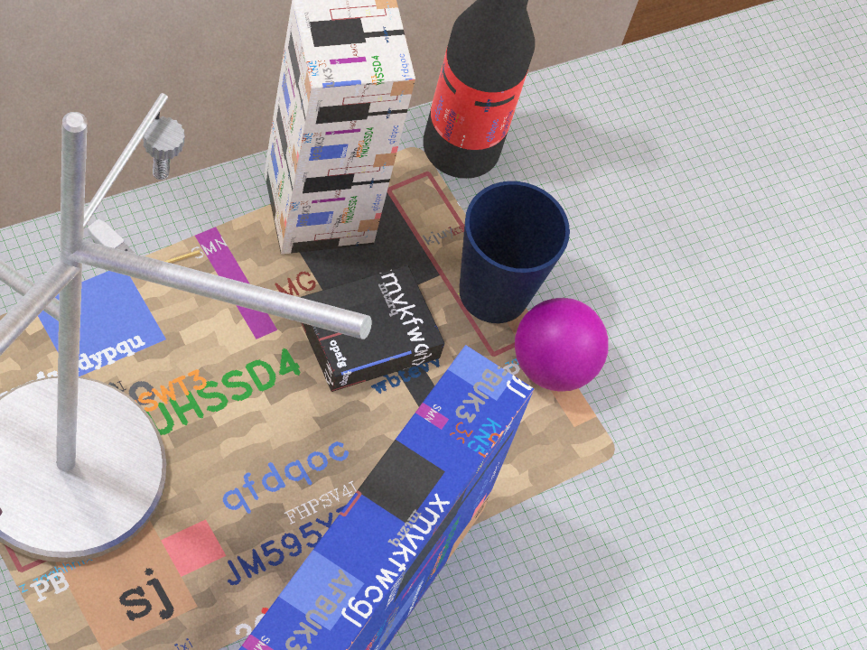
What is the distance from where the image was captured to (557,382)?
1610mm

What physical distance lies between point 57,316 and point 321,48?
10.45 inches

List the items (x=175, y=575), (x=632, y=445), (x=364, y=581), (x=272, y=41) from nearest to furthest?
(x=364, y=581)
(x=175, y=575)
(x=632, y=445)
(x=272, y=41)

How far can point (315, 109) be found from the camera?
59.29 inches

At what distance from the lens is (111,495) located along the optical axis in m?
1.54

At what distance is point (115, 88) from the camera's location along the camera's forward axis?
2.23 m

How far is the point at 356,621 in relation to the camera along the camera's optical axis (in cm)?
134.0

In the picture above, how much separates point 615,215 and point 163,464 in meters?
0.40

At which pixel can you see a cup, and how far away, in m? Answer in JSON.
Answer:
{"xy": [509, 240], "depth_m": 1.666}

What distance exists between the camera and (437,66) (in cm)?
245.8

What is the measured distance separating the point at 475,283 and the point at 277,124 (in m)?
0.18

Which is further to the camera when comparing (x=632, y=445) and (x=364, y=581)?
(x=632, y=445)

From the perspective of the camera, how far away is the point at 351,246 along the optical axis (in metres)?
1.68

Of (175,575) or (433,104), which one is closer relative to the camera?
(175,575)

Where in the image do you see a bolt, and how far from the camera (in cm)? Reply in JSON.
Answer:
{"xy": [163, 144], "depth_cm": 133.7}

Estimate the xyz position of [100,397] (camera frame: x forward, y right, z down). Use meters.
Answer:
(1.578, -0.229, 0.050)

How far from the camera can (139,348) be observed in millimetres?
1616

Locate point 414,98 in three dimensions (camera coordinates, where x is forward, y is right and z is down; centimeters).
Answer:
(249.7, -2.1, -24.6)

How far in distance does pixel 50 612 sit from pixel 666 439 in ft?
1.49
